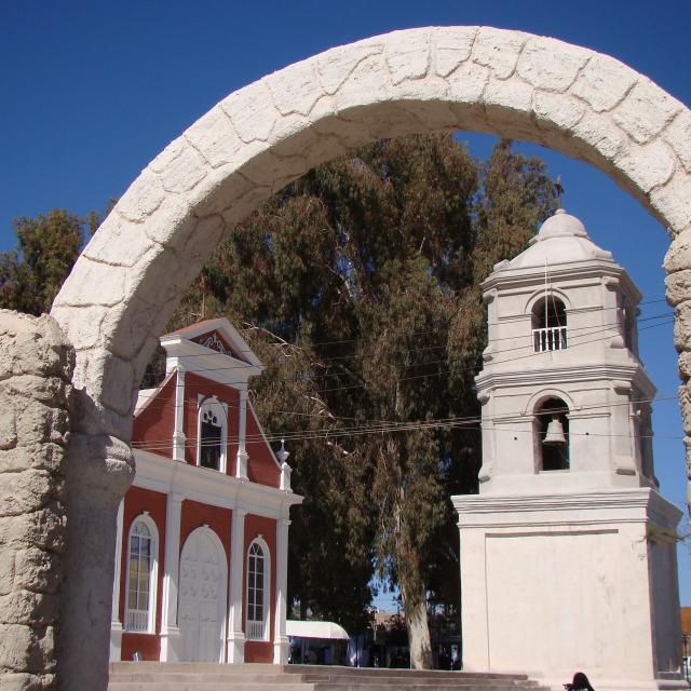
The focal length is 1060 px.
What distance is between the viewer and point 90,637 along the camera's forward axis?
4.71 metres

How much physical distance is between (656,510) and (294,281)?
35.8 ft

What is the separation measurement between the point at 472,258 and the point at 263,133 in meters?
22.5

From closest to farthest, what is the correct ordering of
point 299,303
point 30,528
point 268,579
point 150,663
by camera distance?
point 30,528, point 150,663, point 268,579, point 299,303

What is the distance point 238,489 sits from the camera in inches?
890

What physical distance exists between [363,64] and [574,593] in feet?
51.0

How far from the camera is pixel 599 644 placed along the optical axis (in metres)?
18.4

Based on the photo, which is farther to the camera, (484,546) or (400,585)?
(400,585)

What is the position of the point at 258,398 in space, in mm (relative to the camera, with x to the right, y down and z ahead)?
(-2081, 1280, 25453)

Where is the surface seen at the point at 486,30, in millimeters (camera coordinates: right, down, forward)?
(625, -1396, 4715)

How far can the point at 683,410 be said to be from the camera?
4.20 metres

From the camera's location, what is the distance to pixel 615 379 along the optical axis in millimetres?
19984

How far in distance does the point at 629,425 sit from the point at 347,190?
1031 centimetres

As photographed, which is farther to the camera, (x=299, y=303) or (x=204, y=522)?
(x=299, y=303)

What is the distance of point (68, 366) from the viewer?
185 inches

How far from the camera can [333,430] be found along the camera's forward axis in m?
25.4

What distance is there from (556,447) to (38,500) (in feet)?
57.0

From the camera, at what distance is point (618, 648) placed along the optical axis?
717 inches

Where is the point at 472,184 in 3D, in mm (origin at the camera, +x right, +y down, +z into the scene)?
(3353, -4266, 28094)

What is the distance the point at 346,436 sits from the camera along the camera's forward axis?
25625mm

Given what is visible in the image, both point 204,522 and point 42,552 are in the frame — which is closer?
point 42,552

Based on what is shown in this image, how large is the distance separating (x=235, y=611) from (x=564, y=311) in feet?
29.8

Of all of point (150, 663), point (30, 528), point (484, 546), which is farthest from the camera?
point (484, 546)
